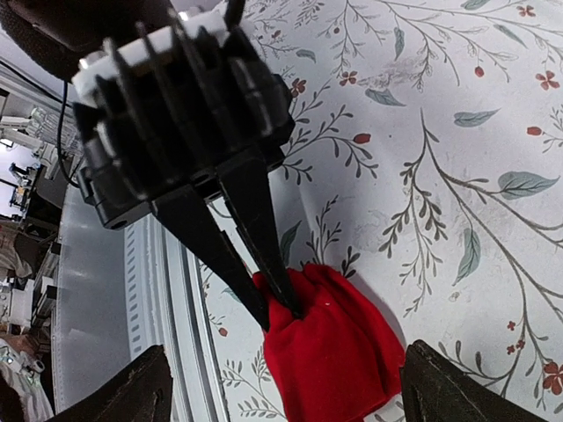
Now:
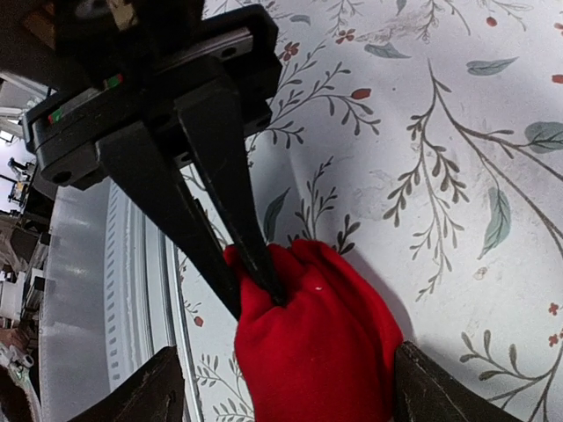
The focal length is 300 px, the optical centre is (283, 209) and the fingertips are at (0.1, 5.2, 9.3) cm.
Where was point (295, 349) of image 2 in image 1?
[311, 353]
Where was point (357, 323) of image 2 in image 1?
[358, 333]
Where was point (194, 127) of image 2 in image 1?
[233, 189]
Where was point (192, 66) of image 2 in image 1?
[229, 142]
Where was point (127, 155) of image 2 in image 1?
[180, 211]
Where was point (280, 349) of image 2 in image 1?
[300, 353]
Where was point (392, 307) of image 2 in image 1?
[388, 320]
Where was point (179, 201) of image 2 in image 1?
[222, 245]
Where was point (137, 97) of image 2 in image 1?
[188, 167]
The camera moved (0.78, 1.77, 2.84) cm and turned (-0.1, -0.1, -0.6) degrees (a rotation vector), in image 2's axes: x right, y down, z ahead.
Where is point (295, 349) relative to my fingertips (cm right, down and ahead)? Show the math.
Match in image 1: (311, 353)
Lens distortion: too large to triangulate
Depth by eye ≈ 8.2 cm
Right of the camera ≈ 0.4 cm
Down from the camera ≈ 4.2 cm
From the fingertips = (right, down, depth) − fingertips = (0.4, 4.2, 8.2) − (0.1, 5.2, 9.3) = (0.3, -1.0, -1.1) cm
Would closing now pinch that exact spot? maybe
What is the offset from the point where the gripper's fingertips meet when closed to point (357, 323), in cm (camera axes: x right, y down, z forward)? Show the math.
Match in image 1: (358, 333)
Lens distortion: too large to triangulate
Depth by eye ≈ 9.4 cm
Right of the camera ≈ 2.5 cm
Down from the camera ≈ 3.8 cm
From the fingertips = (right, down, depth) − fingertips = (2.5, 3.8, 9.4) − (0.1, 5.2, 9.3) = (2.4, -1.4, 0.1) cm
Would closing now pinch that exact spot? maybe
